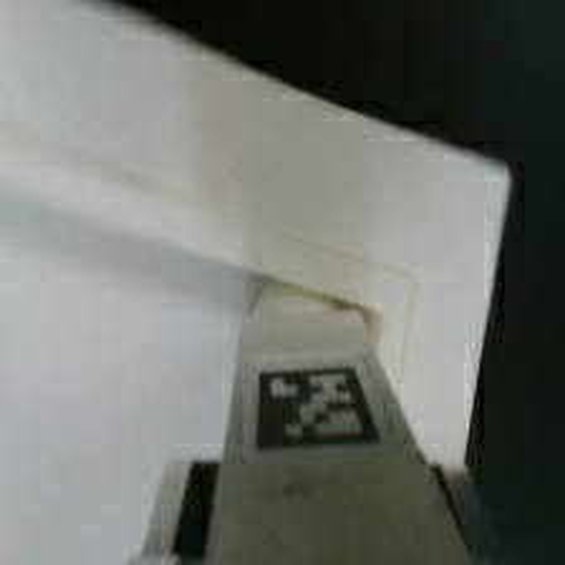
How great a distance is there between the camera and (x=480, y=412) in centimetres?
13.9

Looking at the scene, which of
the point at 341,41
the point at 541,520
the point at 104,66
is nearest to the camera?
the point at 104,66

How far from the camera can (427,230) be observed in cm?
10.1

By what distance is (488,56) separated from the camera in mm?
124

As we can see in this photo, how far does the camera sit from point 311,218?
0.326 feet

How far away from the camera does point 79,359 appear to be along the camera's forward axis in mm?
131

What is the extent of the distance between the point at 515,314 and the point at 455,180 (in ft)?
0.177

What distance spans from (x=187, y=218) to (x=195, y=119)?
0.014 metres

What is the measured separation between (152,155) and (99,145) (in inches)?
0.50

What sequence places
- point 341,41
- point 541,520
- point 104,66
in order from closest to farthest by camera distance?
point 104,66 → point 341,41 → point 541,520

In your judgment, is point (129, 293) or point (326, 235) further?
point (129, 293)

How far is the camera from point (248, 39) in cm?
12.1

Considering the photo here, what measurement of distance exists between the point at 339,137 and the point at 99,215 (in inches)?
2.36

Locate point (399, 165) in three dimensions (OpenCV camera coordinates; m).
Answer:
(0.028, -0.016, 0.098)

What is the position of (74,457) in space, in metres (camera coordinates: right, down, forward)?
(-0.072, 0.034, 0.135)

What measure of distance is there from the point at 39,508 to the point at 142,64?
9.9 cm

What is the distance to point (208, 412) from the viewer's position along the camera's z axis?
134 mm

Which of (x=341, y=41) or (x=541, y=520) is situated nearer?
(x=341, y=41)

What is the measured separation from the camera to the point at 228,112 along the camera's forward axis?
3.76 inches

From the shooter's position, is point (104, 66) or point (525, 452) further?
point (525, 452)

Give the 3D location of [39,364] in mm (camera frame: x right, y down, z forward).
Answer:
(-81, 16, 130)

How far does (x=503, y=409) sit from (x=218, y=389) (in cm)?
9.8

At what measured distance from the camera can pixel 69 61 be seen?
0.094 meters
